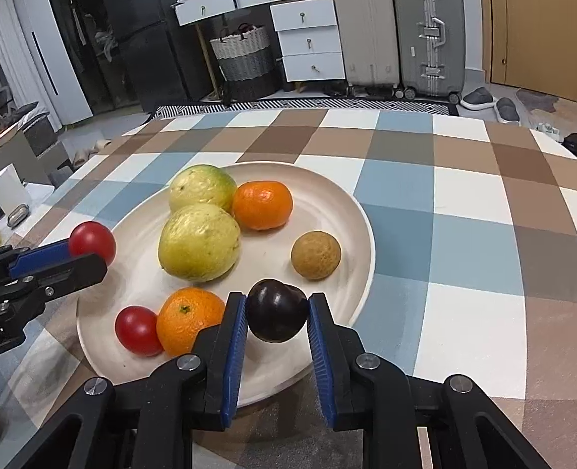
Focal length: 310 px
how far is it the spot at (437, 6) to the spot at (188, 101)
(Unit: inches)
72.2 in

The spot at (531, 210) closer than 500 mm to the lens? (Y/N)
Y

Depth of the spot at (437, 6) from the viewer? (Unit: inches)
48.9 in

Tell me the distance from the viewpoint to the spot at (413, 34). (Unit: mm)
1401 mm

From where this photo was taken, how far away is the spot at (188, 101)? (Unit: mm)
2094 mm

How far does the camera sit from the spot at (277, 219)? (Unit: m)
0.216 m

